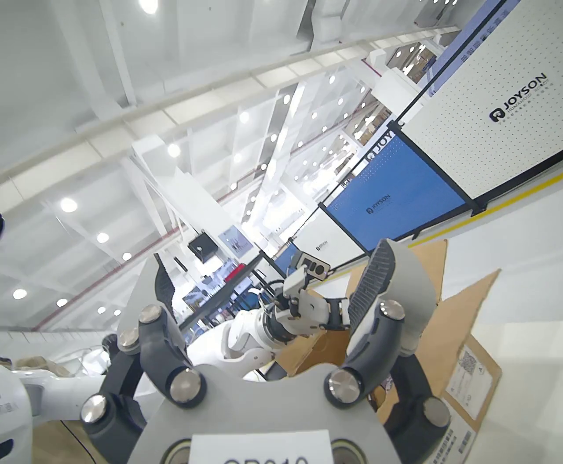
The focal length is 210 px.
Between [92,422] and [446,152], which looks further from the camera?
[446,152]

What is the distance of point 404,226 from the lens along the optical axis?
98.91 inches

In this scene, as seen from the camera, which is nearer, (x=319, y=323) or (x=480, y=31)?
(x=319, y=323)

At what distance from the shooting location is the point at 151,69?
361.9cm

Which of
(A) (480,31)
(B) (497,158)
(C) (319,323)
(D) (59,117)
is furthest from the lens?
(D) (59,117)

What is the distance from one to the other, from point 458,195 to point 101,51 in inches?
201.58

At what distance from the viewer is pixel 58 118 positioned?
320.1 centimetres

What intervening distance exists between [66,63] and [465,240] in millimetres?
5372

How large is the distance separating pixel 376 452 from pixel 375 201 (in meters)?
2.83

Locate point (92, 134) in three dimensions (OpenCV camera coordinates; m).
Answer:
(-2.974, -1.617, 3.377)

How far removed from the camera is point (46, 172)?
118.61 inches

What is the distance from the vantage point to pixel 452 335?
23.7 centimetres

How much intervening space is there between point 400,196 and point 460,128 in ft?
2.73

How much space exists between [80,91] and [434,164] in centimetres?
502.3

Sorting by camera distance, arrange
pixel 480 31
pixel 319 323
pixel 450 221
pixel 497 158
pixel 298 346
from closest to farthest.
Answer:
pixel 319 323, pixel 298 346, pixel 480 31, pixel 497 158, pixel 450 221

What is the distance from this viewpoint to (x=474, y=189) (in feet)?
5.97

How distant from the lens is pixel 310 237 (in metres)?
3.92

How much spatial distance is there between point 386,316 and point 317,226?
3.60 m

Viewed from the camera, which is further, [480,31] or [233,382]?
[480,31]

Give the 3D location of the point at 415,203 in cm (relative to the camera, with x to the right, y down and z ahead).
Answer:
(155.1, -30.6, 225.8)

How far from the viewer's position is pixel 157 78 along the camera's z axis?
3.79 meters

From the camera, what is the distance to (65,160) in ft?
10.32

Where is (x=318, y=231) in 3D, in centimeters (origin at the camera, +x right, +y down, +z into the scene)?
(77.3, 1.3, 365.8)
